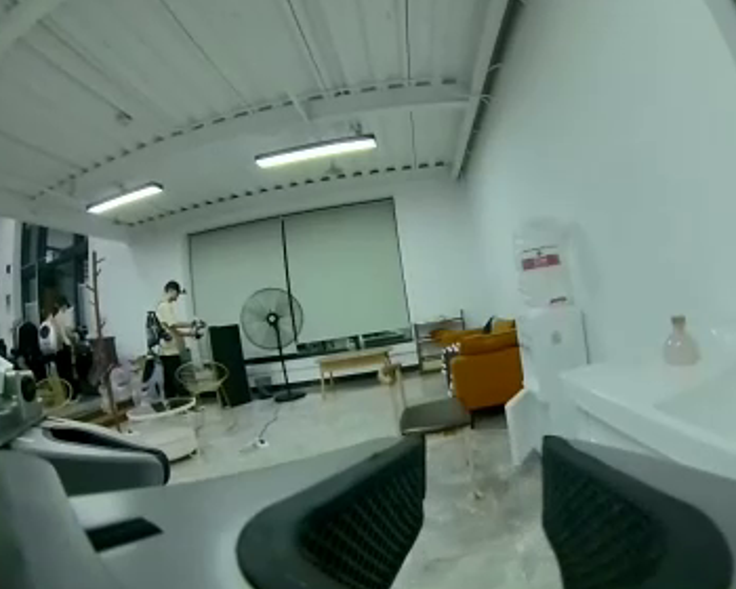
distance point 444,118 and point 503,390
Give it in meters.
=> 2.90 m
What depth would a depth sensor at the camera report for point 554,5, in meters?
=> 1.05 m
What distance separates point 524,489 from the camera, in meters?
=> 1.28 m
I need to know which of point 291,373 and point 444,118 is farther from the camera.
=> point 291,373
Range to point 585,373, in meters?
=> 0.54 m
